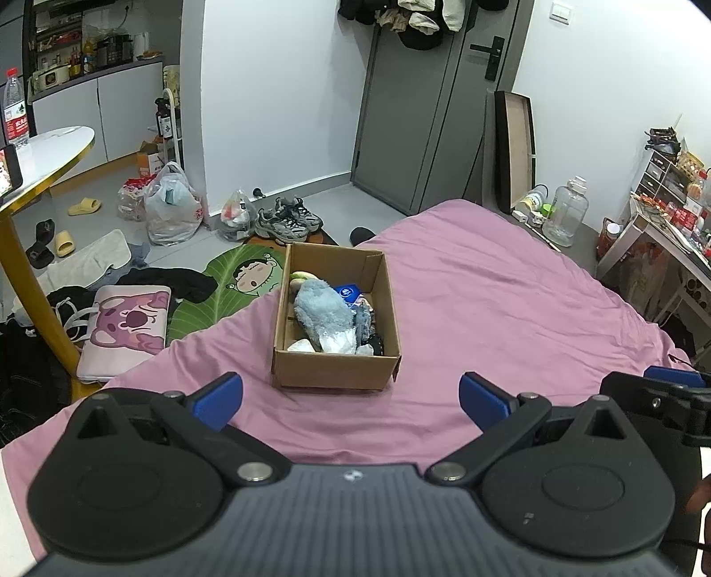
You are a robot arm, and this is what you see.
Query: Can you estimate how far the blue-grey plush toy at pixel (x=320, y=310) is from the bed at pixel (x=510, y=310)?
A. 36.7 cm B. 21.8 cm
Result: A
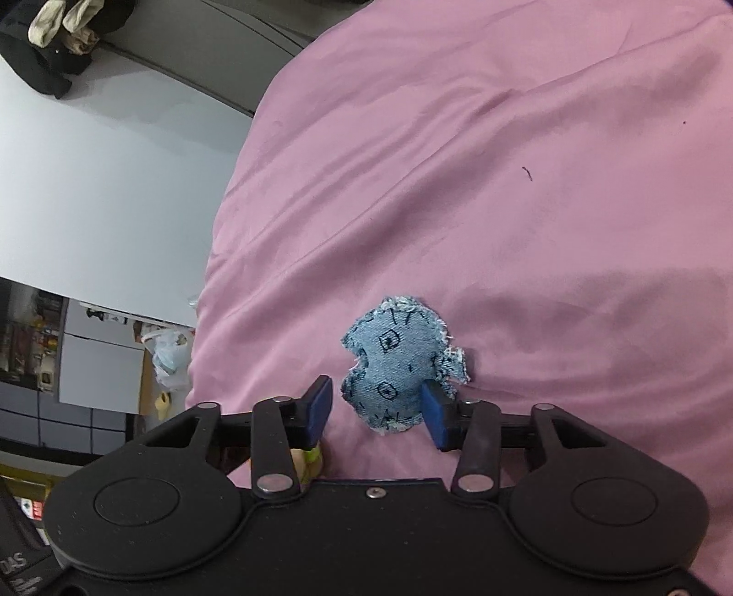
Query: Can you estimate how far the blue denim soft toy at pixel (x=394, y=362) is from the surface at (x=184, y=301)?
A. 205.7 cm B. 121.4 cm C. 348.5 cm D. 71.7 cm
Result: B
